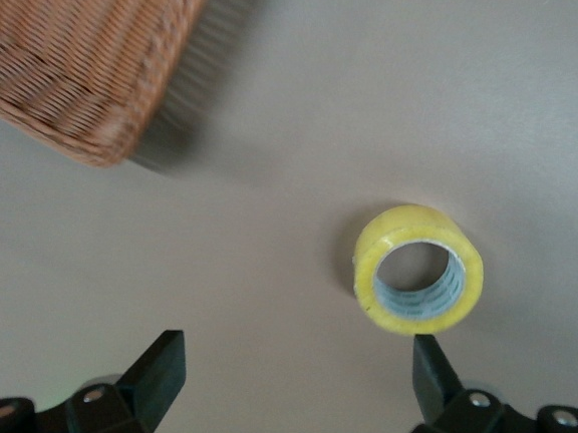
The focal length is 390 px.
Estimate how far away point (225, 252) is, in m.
0.394
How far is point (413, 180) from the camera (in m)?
0.364
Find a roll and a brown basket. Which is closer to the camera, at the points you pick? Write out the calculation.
Roll: pixel (426, 311), depth: about 36.7 cm
Brown basket: pixel (94, 33), depth: about 33.0 cm
Comparison: 33.0 < 36.7
Closer: brown basket
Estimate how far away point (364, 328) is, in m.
0.416
